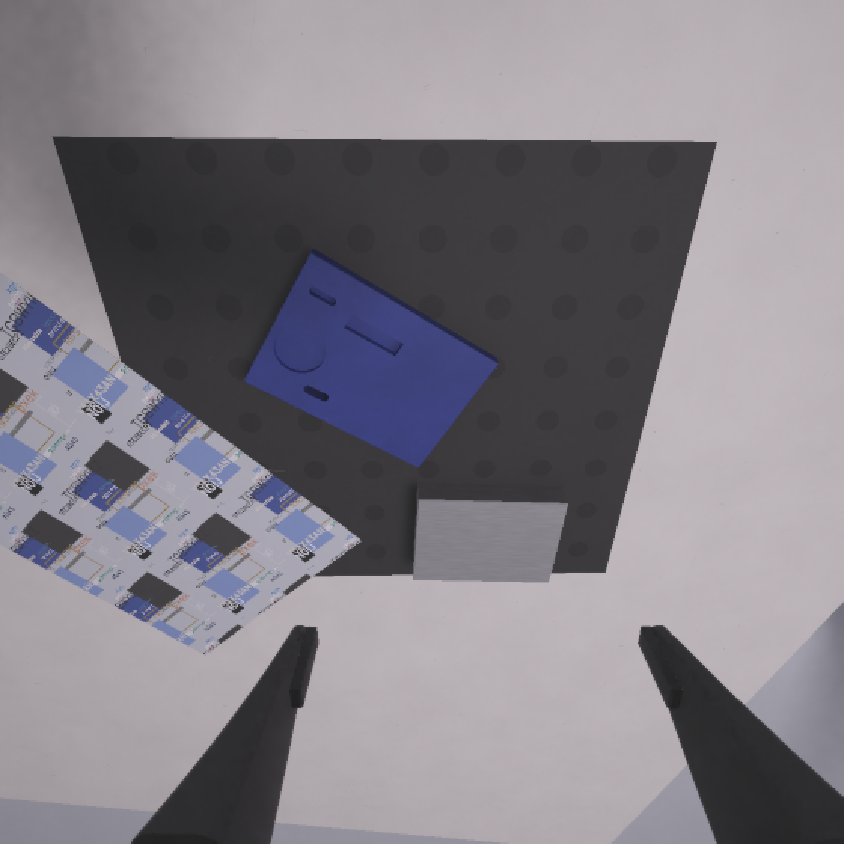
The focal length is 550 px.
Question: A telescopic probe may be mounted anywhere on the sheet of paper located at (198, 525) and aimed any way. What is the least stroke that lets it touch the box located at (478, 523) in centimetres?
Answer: 4 cm

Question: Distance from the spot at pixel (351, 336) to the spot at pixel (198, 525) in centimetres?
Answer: 21 cm

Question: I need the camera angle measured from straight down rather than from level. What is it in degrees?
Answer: 32 degrees

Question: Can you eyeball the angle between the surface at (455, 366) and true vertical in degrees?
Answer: 90 degrees

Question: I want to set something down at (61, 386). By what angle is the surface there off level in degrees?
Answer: 0 degrees

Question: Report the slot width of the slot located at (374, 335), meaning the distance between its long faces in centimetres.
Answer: 1 cm

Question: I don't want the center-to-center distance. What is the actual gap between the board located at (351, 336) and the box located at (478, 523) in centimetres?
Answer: 2 cm

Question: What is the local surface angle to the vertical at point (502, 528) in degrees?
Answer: 90 degrees

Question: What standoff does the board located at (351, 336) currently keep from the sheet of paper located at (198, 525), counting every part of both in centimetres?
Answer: 5 cm

